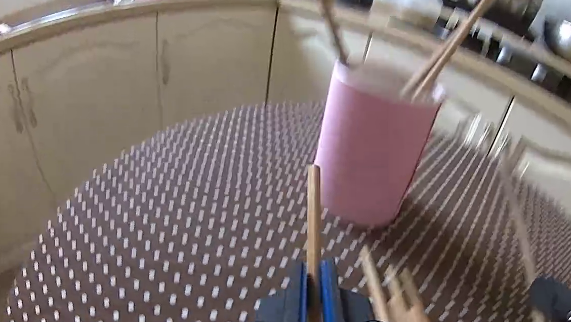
Q1. Can you confirm whether the pink cup is narrower than 0.1 metres? Answer yes or no.
A1. yes

Q2. Would moving the pink cup left or right bring it to the horizontal centre of the image?
A2. left

